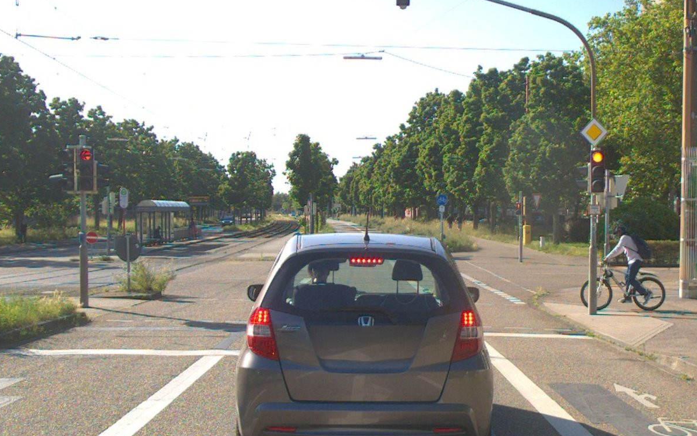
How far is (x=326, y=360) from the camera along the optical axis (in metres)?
5.61

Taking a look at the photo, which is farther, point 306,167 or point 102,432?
point 306,167

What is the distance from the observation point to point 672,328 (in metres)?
15.7

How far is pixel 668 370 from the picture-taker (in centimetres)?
1115

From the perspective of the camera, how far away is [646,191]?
61.8 meters

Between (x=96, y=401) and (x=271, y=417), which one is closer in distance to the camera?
(x=271, y=417)

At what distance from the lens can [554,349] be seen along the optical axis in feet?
42.7

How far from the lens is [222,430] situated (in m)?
7.46

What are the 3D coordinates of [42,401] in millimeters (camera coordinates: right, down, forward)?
(-2789, 1594, 8692)

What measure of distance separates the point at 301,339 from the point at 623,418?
368 centimetres

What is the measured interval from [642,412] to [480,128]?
68720mm

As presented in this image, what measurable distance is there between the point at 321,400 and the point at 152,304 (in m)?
14.9

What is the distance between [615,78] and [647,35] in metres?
4.66

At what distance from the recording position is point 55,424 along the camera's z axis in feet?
25.1

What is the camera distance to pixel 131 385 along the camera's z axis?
9.63m

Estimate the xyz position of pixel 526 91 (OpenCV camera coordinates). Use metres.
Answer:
(12.74, -8.68, 67.03)

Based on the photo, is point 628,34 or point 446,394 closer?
point 446,394

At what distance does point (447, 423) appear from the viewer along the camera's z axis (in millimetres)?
5625

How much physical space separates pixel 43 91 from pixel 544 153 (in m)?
47.4

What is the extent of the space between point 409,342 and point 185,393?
3955mm

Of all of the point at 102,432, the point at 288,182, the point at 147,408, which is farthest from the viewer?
the point at 288,182

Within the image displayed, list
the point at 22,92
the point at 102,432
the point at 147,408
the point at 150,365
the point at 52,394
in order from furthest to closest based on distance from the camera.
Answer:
the point at 22,92 → the point at 150,365 → the point at 52,394 → the point at 147,408 → the point at 102,432

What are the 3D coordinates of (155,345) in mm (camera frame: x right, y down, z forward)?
(-2642, 1668, 12980)
